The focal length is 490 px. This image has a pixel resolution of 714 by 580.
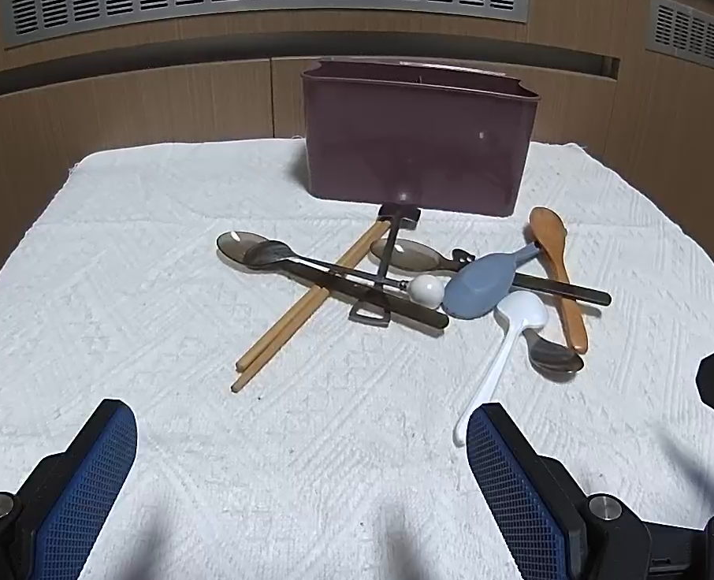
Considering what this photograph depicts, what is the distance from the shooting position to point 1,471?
172 millimetres

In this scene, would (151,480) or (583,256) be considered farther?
(583,256)

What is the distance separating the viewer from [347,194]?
0.39 meters

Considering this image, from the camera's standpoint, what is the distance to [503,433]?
0.10m

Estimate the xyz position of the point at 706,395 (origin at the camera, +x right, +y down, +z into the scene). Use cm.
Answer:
(11.7, 3.5, 12.8)

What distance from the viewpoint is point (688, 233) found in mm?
698

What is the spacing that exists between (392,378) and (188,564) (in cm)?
13.4

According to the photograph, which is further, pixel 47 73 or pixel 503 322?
pixel 47 73

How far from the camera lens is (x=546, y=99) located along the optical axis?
0.53m

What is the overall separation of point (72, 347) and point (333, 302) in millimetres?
158

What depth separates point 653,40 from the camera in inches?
19.47

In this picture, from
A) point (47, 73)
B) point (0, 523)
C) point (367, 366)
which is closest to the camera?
point (0, 523)

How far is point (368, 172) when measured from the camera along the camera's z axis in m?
0.38

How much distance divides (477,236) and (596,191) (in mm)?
185

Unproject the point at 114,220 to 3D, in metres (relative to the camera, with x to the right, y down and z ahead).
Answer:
(-0.194, -0.056, 0.354)

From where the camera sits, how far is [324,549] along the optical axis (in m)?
0.17

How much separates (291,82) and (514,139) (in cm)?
24.9

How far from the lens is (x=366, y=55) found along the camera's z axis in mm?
479

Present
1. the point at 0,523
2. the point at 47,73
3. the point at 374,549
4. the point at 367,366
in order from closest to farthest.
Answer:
the point at 0,523, the point at 374,549, the point at 367,366, the point at 47,73

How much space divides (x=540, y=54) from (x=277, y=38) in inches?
12.10

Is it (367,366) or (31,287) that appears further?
(31,287)

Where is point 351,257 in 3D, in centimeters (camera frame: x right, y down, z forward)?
(-0.4, -2.2, 32.3)

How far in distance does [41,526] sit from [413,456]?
0.554 ft
